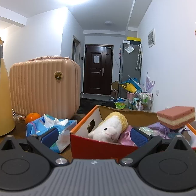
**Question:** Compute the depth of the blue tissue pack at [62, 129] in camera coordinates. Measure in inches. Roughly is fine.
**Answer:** Around 10 in.

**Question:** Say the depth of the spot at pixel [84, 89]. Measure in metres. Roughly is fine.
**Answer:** That's 4.77 m.

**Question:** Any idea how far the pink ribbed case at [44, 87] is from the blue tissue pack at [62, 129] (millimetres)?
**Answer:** Roughly 183 mm.

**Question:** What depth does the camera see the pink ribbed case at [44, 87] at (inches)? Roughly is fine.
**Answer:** 14 in, roughly.

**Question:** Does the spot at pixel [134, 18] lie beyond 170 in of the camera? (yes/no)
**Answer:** no

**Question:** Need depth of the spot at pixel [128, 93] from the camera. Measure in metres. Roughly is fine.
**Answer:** Depth: 2.57 m.

